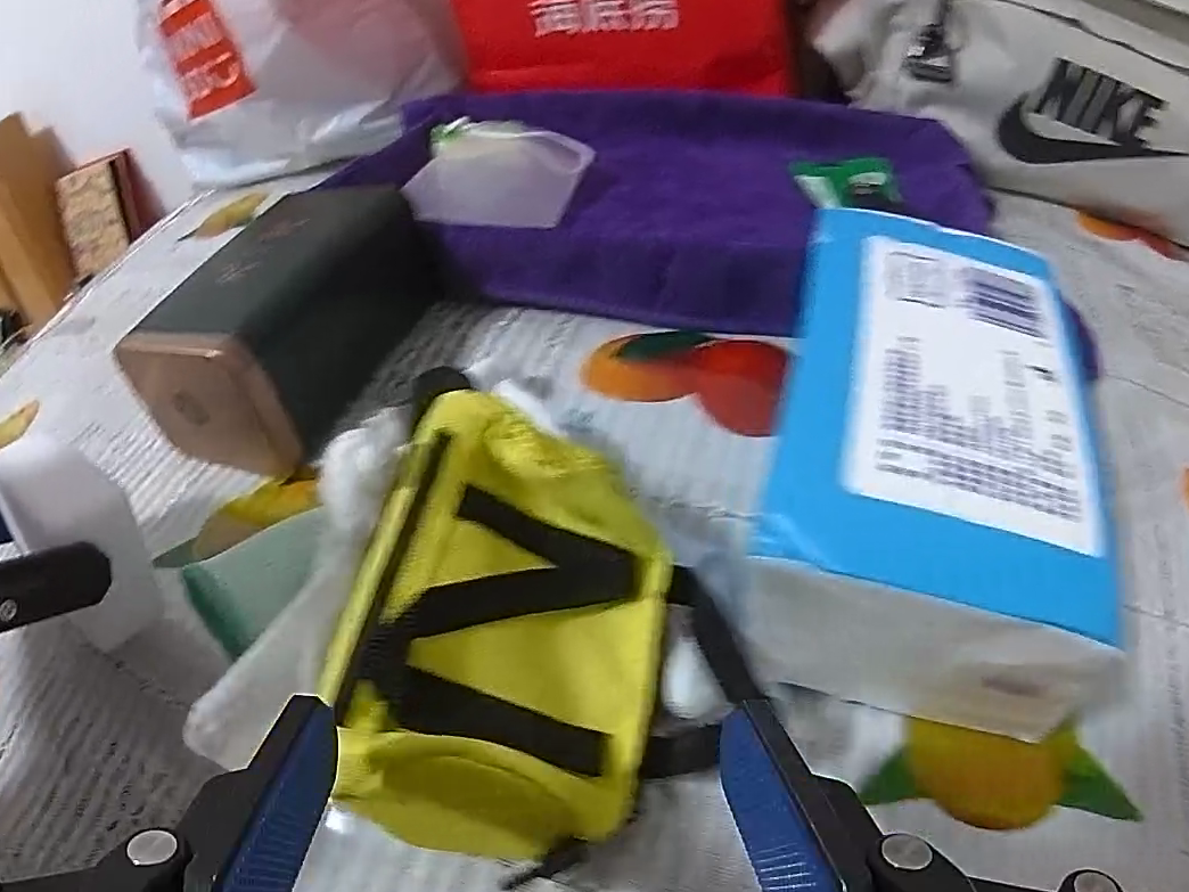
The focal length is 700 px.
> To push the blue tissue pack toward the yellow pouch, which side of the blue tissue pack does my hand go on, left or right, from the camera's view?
right
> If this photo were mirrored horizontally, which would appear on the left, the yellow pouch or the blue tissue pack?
the blue tissue pack
